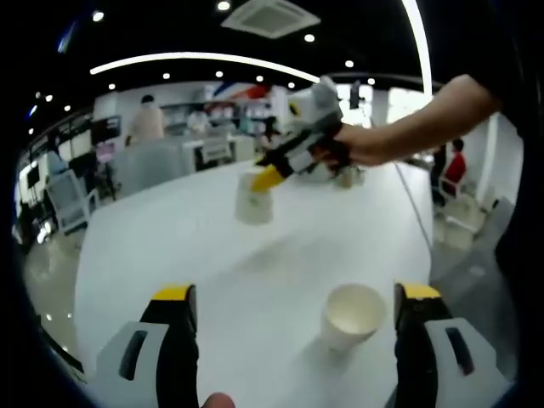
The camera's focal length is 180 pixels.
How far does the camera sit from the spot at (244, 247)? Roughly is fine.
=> About 42 cm
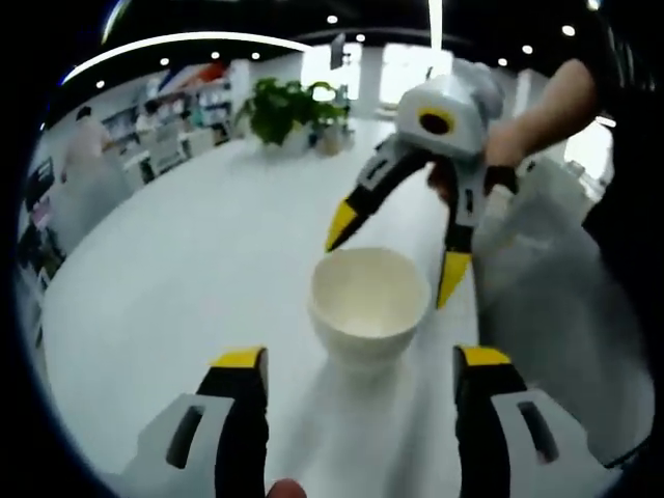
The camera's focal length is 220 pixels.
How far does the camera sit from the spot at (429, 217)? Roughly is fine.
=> About 42 cm
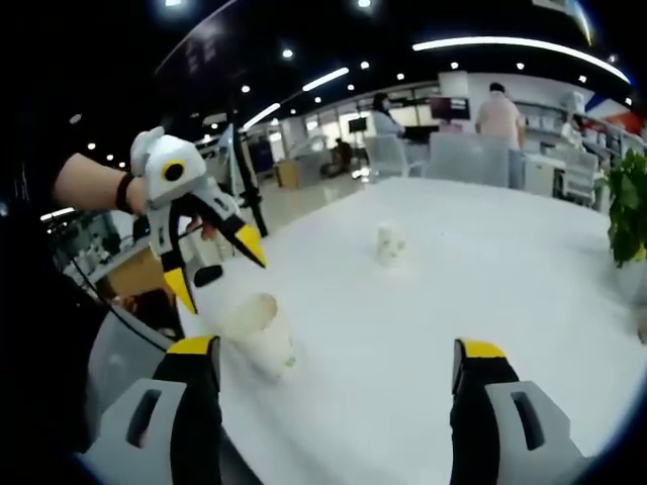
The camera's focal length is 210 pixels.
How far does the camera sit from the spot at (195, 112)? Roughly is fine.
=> About 342 cm
